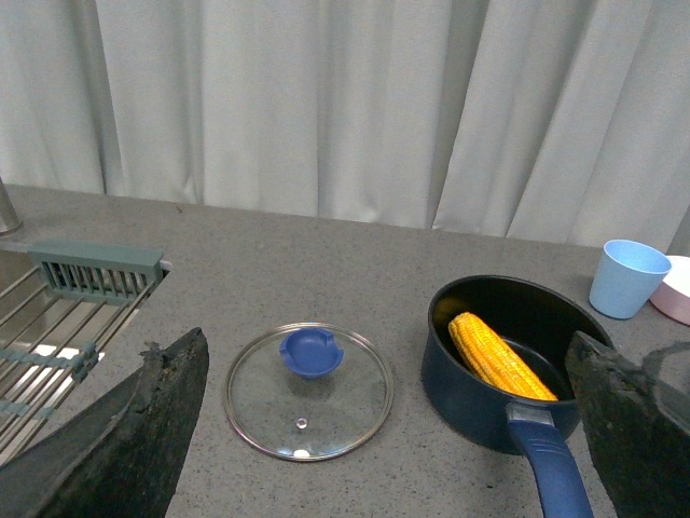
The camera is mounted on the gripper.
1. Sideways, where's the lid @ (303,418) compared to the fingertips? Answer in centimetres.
4.9 cm left
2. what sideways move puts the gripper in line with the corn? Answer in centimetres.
12.6 cm right
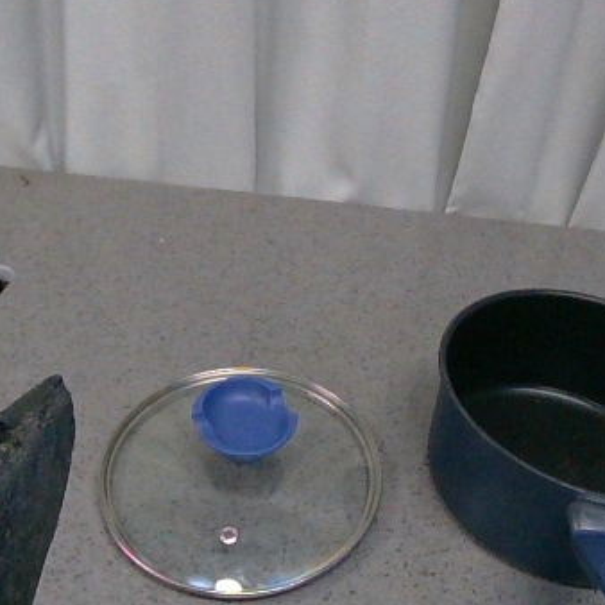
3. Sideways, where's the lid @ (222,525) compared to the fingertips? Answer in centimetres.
5.4 cm left
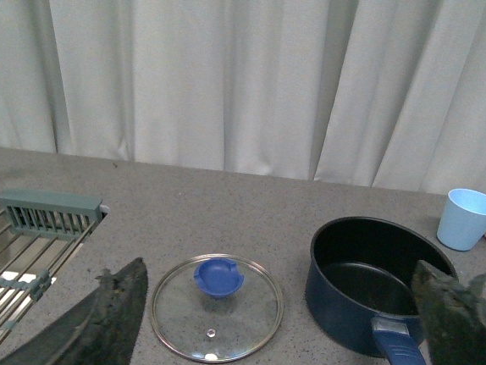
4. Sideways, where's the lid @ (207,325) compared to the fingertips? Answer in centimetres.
5.6 cm left
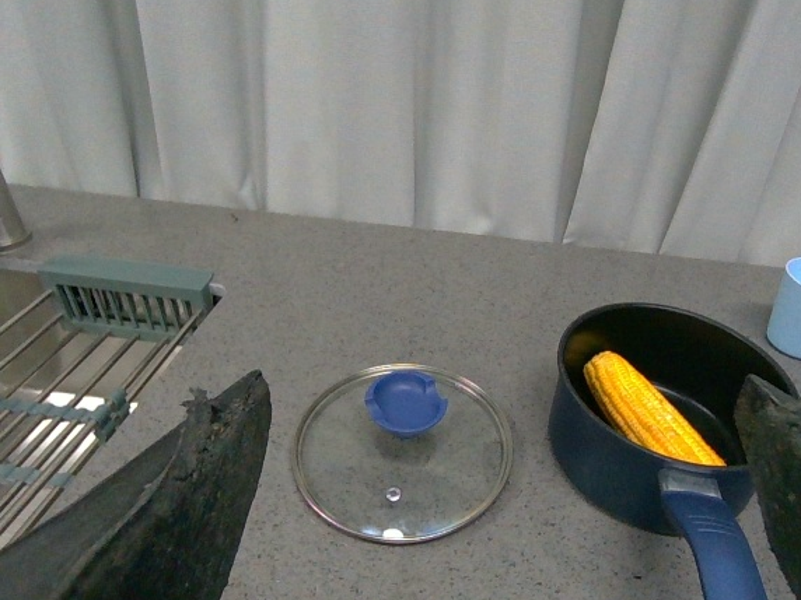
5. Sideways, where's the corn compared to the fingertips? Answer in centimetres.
12.7 cm right
